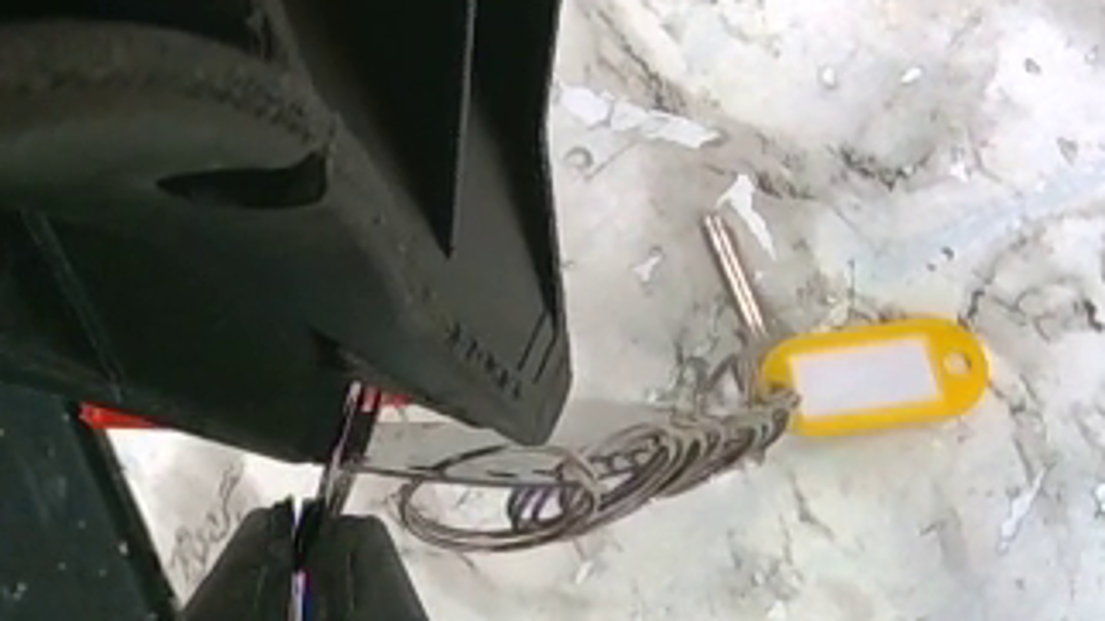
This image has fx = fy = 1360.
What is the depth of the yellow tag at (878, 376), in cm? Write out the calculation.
Physical size ≈ 4.0 cm
Edges: (793, 390), (986, 360)
Apparent size = sqrt((986 - 793)^2 + (390 - 360)^2) = 195 px
Depth = focal length * physical size / apparent size = 1360 * 4.0 / 195 = 27.9 cm
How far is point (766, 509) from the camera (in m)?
0.304
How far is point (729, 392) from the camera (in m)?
0.307
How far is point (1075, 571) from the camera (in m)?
0.281
